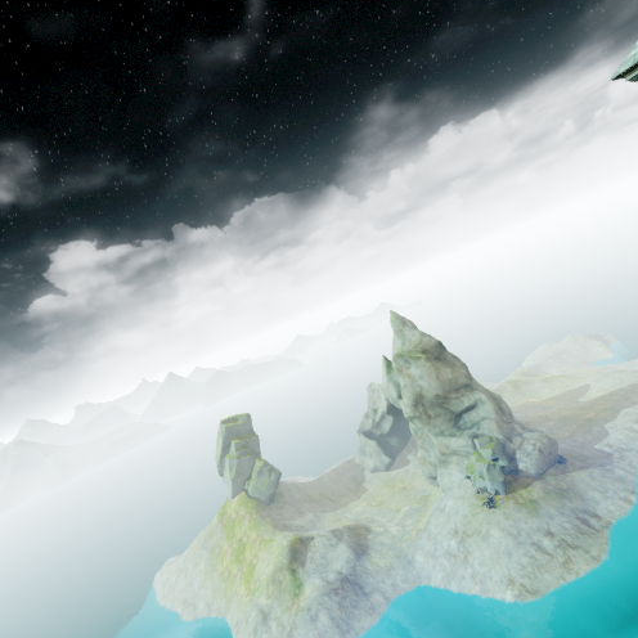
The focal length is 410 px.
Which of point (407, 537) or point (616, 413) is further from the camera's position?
point (616, 413)

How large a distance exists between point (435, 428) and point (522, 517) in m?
17.6

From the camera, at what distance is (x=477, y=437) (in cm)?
6550

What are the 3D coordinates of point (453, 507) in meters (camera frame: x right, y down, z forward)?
(18.83, 26.85, 59.46)

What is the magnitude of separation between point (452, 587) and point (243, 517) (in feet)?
120

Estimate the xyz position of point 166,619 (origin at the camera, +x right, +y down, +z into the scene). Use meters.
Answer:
(-27.09, 53.04, 69.27)

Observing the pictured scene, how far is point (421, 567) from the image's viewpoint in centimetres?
5671

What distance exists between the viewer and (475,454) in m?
62.3

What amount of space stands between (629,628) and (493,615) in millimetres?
12691

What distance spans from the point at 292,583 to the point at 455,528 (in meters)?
24.1

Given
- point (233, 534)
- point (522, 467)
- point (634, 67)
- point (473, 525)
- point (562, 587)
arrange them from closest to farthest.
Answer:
point (634, 67), point (562, 587), point (473, 525), point (522, 467), point (233, 534)

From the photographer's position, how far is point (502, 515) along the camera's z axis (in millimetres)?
54789

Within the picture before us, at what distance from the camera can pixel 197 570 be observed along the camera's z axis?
72.8 metres

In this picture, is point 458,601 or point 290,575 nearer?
point 458,601

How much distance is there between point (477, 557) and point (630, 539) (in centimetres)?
1768

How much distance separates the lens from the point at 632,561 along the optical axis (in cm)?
4882

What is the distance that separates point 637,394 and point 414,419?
4280 centimetres

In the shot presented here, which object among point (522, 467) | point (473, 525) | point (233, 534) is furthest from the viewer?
point (233, 534)

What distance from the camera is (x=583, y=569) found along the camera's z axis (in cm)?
4875

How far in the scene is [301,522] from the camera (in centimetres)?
7312

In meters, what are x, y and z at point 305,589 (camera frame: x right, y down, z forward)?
(-2.05, 37.27, 55.59)

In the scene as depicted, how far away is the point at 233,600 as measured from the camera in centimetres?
6365

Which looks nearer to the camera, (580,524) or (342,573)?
(580,524)
